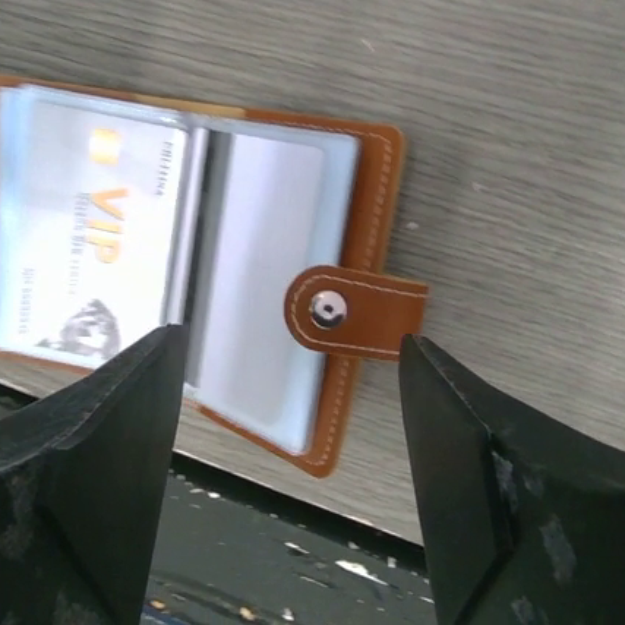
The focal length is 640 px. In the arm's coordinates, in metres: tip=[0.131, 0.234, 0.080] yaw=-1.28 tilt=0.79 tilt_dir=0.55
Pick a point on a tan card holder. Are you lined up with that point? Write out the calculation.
Tan card holder: at (391, 308)
Spot straight below the gripper: (341, 303)
Offset right in the picture ≈ 0.022 m
Offset up in the picture ≈ 0.006 m
Picture right, in the arm's axes = (cos(yaw), sin(yaw)) = (cos(-1.28), sin(-1.28)) = (0.287, -0.958)
Picture up, in the arm's axes = (-sin(yaw), cos(yaw)) = (0.958, 0.287)
Move = offset right · picture right + offset up · picture up = 0.022 · (0.287, -0.958) + 0.006 · (0.958, 0.287) = (0.012, -0.019) m
Target = tip + move = (0.131, 0.234) + (0.012, -0.019) = (0.143, 0.215) m
Distance to move = √(0.012² + (-0.019)²) = 0.022 m
Lined up (within 0.02 m)? 0.022 ≥ 0.02, so no
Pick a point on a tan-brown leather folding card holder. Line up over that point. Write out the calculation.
Tan-brown leather folding card holder: at (163, 210)
Spot straight below the gripper: (341, 303)
Offset right in the picture ≈ -0.059 m
Offset up in the picture ≈ 0.031 m
Picture right, in the arm's axes = (cos(yaw), sin(yaw)) = (cos(-1.28), sin(-1.28)) = (0.287, -0.958)
Picture up, in the arm's axes = (-sin(yaw), cos(yaw)) = (0.958, 0.287)
Move = offset right · picture right + offset up · picture up = -0.059 · (0.287, -0.958) + 0.031 · (0.958, 0.287) = (0.013, 0.065) m
Target = tip + move = (0.131, 0.234) + (0.013, 0.065) = (0.144, 0.299) m
Distance to move = √(0.013² + 0.065²) = 0.066 m
Lined up before the move (within 0.02 m)? 0.066 ≥ 0.02, so no
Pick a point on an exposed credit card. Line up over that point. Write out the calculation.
Exposed credit card: at (90, 157)
Spot straight below the gripper: (341, 303)
Offset right in the picture ≈ -0.085 m
Offset up in the picture ≈ 0.050 m
Picture right, in the arm's axes = (cos(yaw), sin(yaw)) = (cos(-1.28), sin(-1.28)) = (0.287, -0.958)
Picture up, in the arm's axes = (-sin(yaw), cos(yaw)) = (0.958, 0.287)
Move = offset right · picture right + offset up · picture up = -0.085 · (0.287, -0.958) + 0.050 · (0.958, 0.287) = (0.024, 0.096) m
Target = tip + move = (0.131, 0.234) + (0.024, 0.096) = (0.155, 0.330) m
Distance to move = √(0.024² + 0.096²) = 0.099 m
Lined up before the move (within 0.02 m)? 0.099 ≥ 0.02, so no
